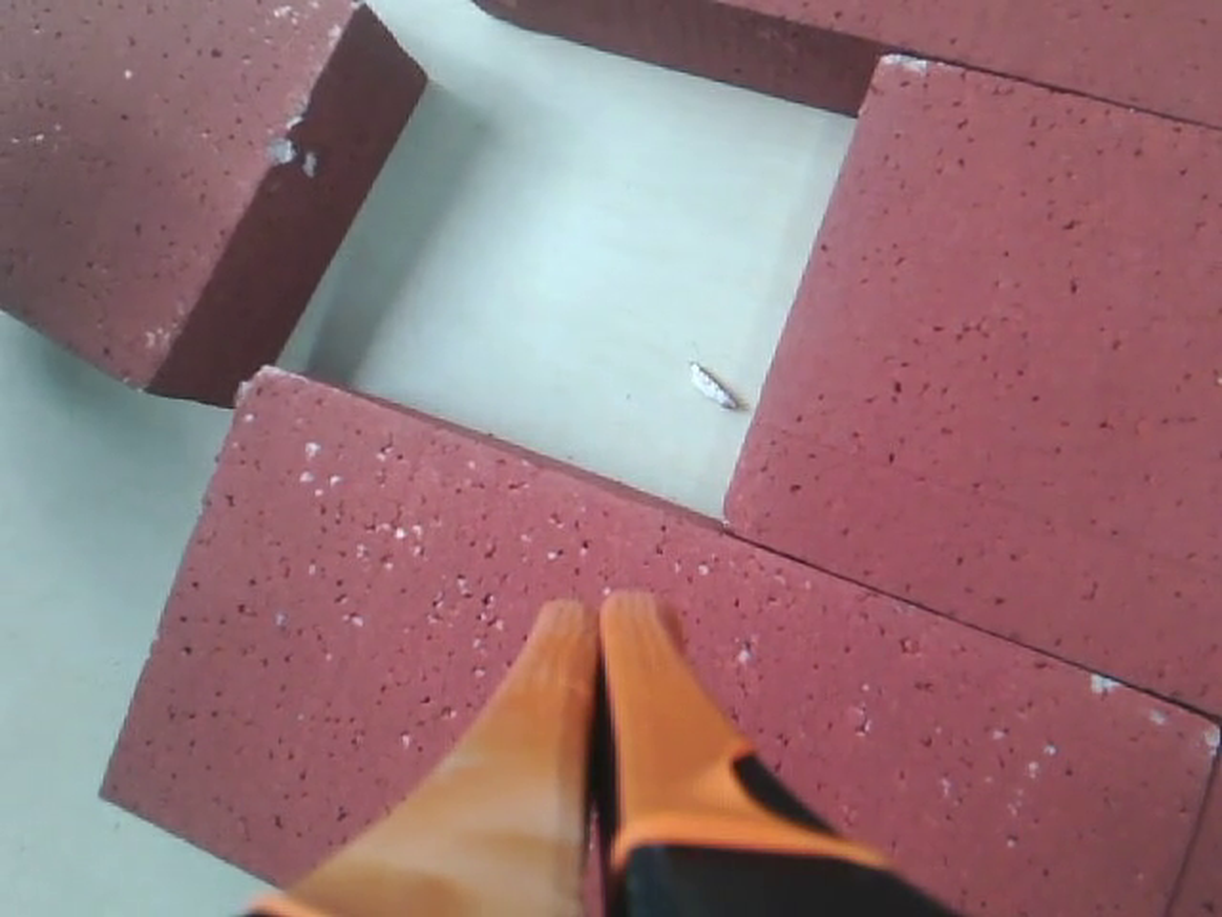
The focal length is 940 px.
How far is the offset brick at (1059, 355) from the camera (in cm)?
20.5
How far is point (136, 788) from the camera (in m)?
0.242
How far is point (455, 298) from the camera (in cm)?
28.8
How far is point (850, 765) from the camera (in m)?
0.208
